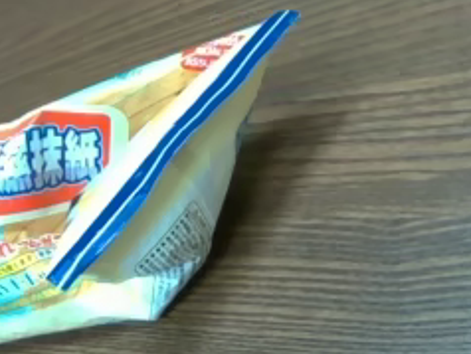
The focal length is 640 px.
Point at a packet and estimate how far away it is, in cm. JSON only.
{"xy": [95, 178], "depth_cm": 24.2}
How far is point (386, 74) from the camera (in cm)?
29.9
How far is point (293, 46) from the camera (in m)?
0.34
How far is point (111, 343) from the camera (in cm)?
27.8
